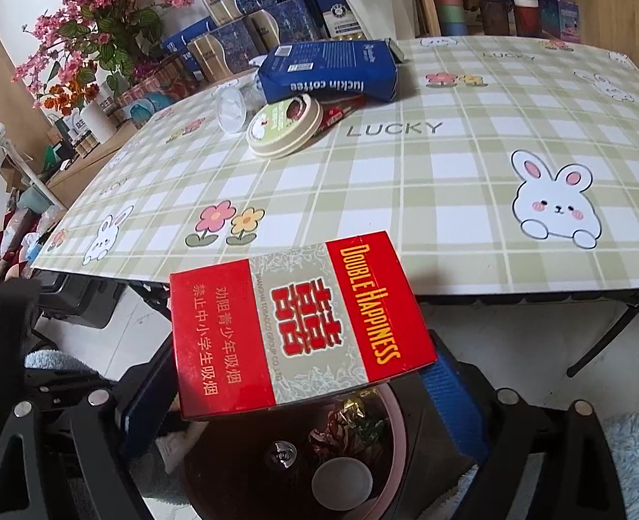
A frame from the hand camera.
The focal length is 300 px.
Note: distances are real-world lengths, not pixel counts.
straight-line distance the point at (221, 472) to the point at (312, 500): 0.148 m.
distance between the point at (365, 185) and the point at (289, 486): 0.432 m.
estimated depth of the point at (221, 472): 0.306 m.
direct distance the point at (187, 79)–the point at (188, 384): 1.012 m.
the point at (272, 208) depth from viewpoint: 0.240 m.
the point at (289, 486) compared to the point at (188, 384), nearer: The point at (188, 384).
the point at (365, 185) depth: 0.224 m.
